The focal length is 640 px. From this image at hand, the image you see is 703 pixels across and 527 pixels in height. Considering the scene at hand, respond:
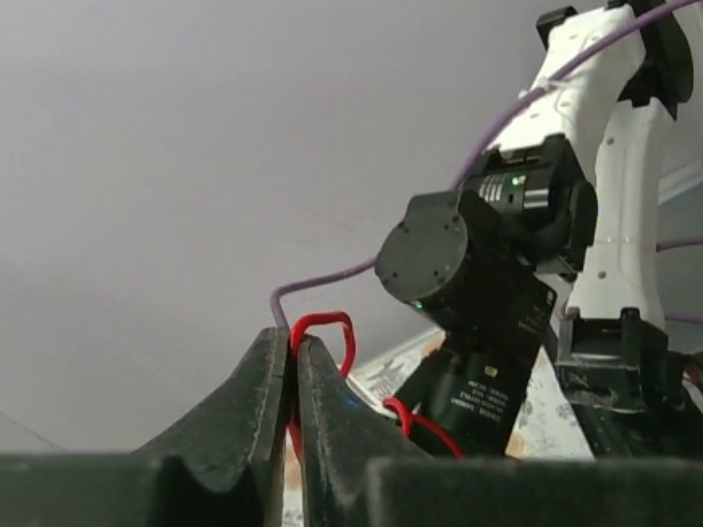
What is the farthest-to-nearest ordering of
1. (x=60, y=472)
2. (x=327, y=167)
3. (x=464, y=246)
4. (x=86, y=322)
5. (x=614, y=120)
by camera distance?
(x=86, y=322) → (x=327, y=167) → (x=614, y=120) → (x=464, y=246) → (x=60, y=472)

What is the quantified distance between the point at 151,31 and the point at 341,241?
1.075ft

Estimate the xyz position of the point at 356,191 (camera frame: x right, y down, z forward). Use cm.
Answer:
(0.4, -8.4, 75.1)

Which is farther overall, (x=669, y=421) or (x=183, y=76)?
(x=183, y=76)

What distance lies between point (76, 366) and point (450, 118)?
23.68 inches

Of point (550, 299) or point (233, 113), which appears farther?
point (233, 113)

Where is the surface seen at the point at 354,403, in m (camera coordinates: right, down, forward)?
(0.000, 0.022, 0.098)

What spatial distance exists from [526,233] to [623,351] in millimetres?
182

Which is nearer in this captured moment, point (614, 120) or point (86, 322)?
point (614, 120)

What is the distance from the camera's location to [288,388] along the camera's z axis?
12.2 cm

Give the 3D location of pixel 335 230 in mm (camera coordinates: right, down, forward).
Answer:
(-21, -40, 780)

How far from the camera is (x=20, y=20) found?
1.920 ft

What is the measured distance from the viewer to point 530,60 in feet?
2.236

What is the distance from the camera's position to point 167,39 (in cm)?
61.7

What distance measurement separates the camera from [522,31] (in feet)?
2.176

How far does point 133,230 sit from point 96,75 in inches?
7.53

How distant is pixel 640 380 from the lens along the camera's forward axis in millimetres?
498

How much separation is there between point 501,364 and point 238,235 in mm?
465

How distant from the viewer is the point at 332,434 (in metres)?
0.086

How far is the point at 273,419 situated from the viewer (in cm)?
9.5

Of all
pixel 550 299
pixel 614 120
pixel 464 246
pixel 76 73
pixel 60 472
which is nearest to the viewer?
pixel 60 472

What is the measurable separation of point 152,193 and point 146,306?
0.571ft

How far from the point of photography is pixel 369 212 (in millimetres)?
771
